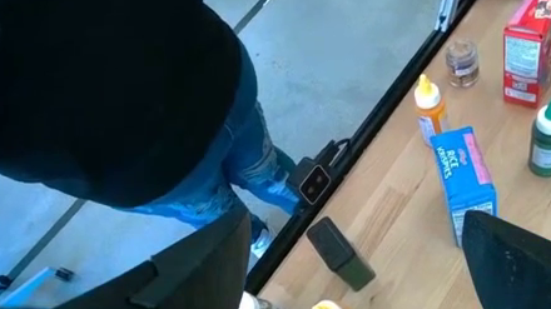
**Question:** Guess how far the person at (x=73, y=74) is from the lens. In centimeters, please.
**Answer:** 51.4

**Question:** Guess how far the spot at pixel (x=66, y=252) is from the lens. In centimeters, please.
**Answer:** 200.7

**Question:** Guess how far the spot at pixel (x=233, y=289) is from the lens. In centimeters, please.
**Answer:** 9.3

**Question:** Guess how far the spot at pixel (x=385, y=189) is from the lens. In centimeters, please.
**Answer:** 50.9

